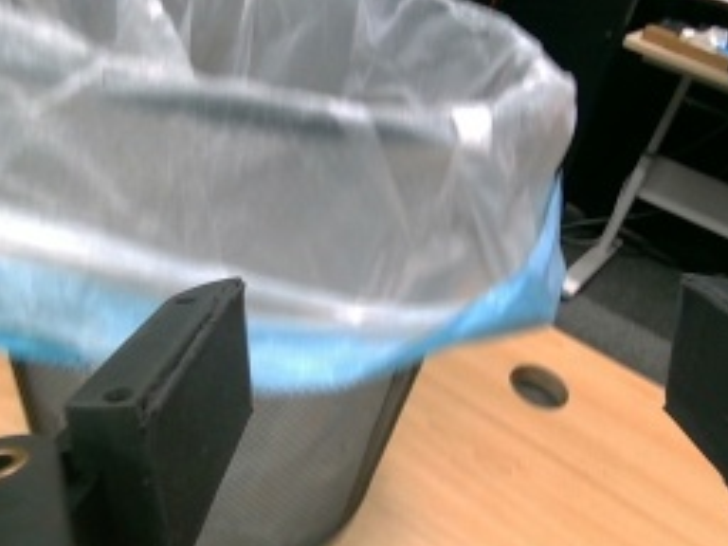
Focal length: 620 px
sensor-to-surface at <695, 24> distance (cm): 158.1
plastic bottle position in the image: plastic bottle not found
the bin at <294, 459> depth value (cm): 27.4
